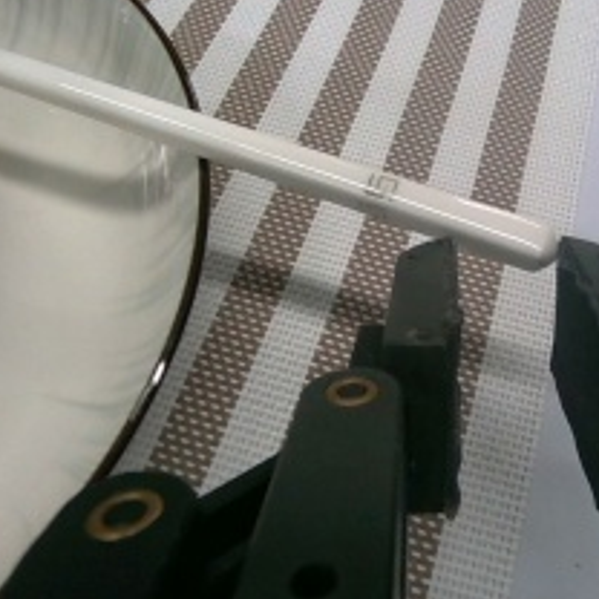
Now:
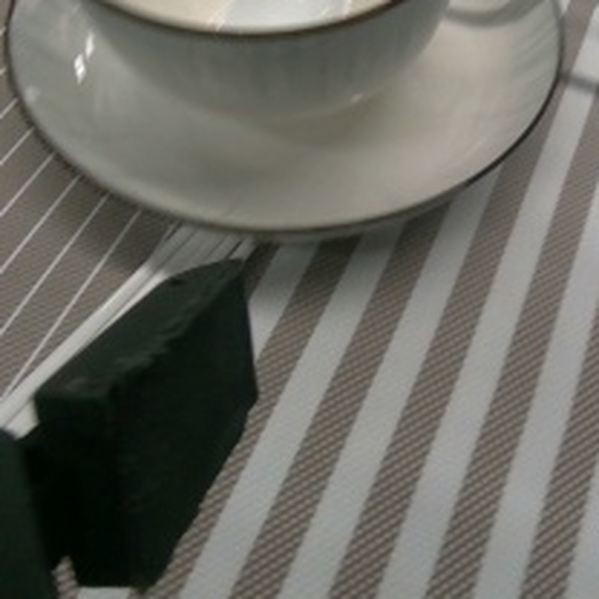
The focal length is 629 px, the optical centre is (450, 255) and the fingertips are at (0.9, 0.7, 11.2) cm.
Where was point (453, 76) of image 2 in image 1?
[40, 316]
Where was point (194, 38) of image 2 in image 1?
out of view
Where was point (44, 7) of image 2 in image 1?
out of view
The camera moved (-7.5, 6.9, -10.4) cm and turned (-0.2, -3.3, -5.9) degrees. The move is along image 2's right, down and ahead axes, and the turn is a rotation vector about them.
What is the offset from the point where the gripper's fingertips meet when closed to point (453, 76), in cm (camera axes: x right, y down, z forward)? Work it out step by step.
In image 1: (40, 316)
Lens distortion: small
With the camera's turn undone = (40, 316) rotated by (0.2, 3.3, 5.9) degrees = (86, 273)
Shift in x = 86 - 453 = -367 px
Pixels from centre = 86 - 450 = -364 px
Depth = (focal length * move right - pixels from centre * move ahead) / shift = (629 * (-7.5) - (-364) * (-10.4)) / (-367) = (-4717.5 - 3785.6) / (-367) = -8503.1 / (-367) = 23.2 cm
Right of the camera = (x - centre x) * depth / focal length = (453 - 450) * 23.2 / 629 = 0.1 cm
Down from the camera = (y - centre y) * depth / focal length = (76 - 255) * 23.2 / 629 = -6.6 cm
Offset = (right, down, depth) - fingertips = (0.1, -6.6, 23.2) - (0.9, 0.7, 11.2) = (-0.8, -7.3, 12.0) cm
Would closing now pinch that exact spot? no
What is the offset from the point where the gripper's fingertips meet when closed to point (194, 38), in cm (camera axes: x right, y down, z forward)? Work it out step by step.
In image 1: out of view, so can't triangulate
Depth ~ 14.5 cm
Right of the camera = (x - centre x) * depth / focal length = (194 - 450) * 14.5 / 629 = -5.9 cm
Down from the camera = (y - centre y) * depth / focal length = (38 - 255) * 14.5 / 629 = -5.0 cm
Offset = (right, down, depth) - fingertips = (-5.9, -5.0, 14.5) - (0.9, 0.7, 11.2) = (-6.8, -5.7, 3.3) cm
Would closing now pinch that exact spot? no
